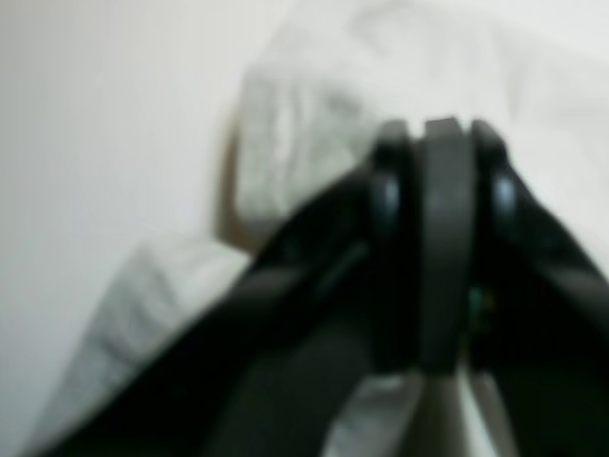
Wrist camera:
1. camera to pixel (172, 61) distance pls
Pixel (172, 61) sits about 22.7 cm away.
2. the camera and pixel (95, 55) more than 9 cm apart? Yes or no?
Yes.
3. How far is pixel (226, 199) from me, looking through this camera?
About 20.7 cm from the camera.
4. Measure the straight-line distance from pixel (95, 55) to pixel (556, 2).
Around 17.1 cm.
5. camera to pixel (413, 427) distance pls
Pixel (413, 427) sits about 16.8 cm away.
